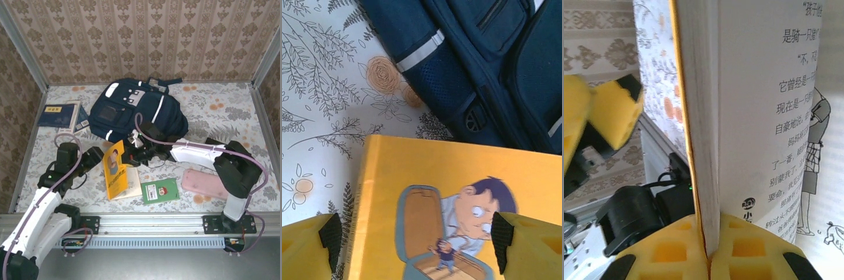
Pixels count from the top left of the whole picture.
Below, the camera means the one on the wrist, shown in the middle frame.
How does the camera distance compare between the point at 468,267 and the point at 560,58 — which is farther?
the point at 560,58

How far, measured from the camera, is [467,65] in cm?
23.6

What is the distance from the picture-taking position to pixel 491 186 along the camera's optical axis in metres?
0.157

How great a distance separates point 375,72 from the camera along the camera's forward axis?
0.741 feet

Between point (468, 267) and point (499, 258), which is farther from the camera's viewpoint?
point (468, 267)

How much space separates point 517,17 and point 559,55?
0.313 feet

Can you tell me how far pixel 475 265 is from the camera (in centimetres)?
14.8

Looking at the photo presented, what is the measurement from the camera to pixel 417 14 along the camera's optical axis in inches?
8.01

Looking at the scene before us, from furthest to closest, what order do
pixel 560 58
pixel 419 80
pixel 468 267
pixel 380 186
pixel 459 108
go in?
pixel 560 58 → pixel 459 108 → pixel 419 80 → pixel 380 186 → pixel 468 267

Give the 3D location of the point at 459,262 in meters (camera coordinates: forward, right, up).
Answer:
(0.149, 0.025, -0.080)

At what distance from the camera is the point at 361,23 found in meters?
0.220

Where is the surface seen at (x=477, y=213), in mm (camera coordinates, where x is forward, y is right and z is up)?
(154, 37, -49)

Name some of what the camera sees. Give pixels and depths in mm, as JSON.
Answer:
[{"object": "yellow cover", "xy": [457, 198], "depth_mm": 157}]

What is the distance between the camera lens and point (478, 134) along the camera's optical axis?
272 millimetres

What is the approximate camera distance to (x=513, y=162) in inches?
6.30

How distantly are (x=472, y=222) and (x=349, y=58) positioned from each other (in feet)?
0.575

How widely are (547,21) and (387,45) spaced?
9.24 inches

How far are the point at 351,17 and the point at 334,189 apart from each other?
16.2 centimetres
